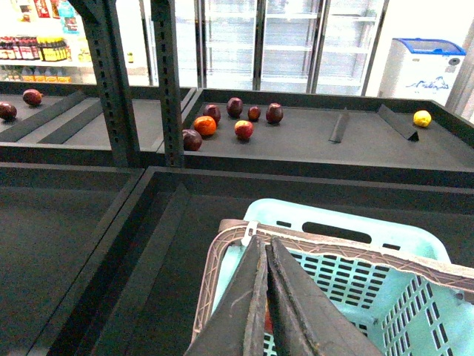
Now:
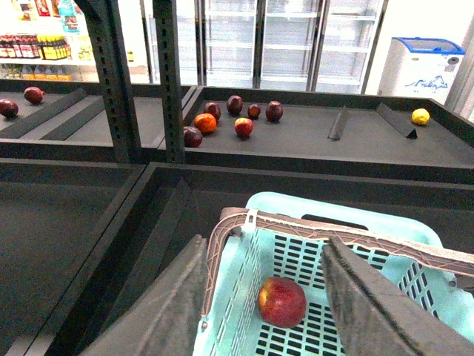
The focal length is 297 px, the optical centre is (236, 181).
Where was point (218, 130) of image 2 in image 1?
[217, 133]
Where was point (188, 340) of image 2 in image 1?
on the gripper
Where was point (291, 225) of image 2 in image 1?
[292, 238]
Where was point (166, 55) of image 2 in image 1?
[164, 58]
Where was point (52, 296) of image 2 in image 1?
[48, 306]
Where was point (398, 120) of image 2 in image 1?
[399, 122]
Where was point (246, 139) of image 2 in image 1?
[247, 142]
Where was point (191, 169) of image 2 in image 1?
[190, 173]
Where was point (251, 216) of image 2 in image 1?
[251, 230]
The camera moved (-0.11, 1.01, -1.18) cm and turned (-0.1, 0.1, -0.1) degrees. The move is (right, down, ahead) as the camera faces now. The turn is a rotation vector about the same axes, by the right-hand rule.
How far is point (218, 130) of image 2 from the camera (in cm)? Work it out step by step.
Same point in image 1: (217, 133)
Lens distortion: small
Corrected for the turn = (217, 133) rotated by (0.1, -0.1, 0.1) degrees = (217, 132)
Disparity in y = 132 − 130 = 2 px, too small to triangulate
Estimated depth ≈ 122.5 cm
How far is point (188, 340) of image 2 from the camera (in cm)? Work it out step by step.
Same point in image 1: it moves with the camera, so can't triangulate
Estimated depth ≈ 8.1 cm
